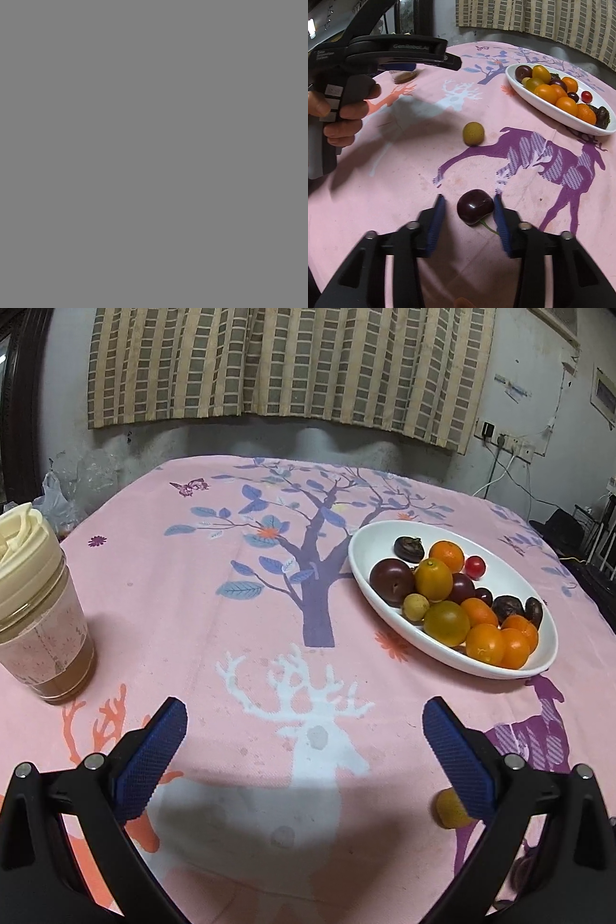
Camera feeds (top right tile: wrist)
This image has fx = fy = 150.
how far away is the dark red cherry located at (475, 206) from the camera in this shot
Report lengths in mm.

102 mm

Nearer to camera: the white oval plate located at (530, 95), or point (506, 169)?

point (506, 169)

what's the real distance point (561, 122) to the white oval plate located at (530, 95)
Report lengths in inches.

2.4 in

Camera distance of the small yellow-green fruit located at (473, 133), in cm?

15.7 cm

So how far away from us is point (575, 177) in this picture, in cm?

12.8 cm

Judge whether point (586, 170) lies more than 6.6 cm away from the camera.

yes

